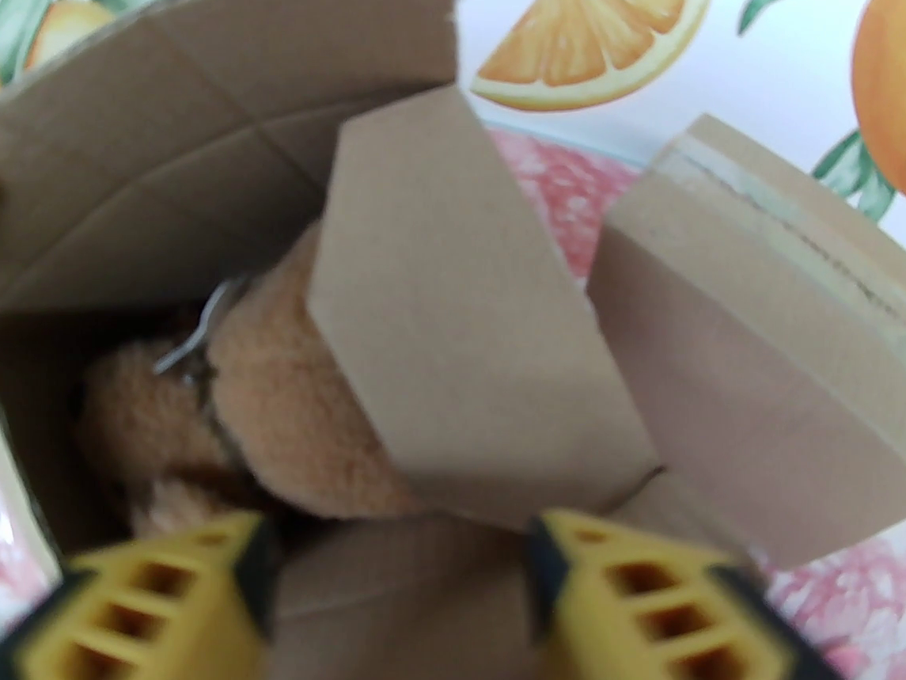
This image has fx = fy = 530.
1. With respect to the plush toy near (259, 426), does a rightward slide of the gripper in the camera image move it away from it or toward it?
away from it
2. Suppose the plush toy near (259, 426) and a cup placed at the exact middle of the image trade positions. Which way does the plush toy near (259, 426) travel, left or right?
right
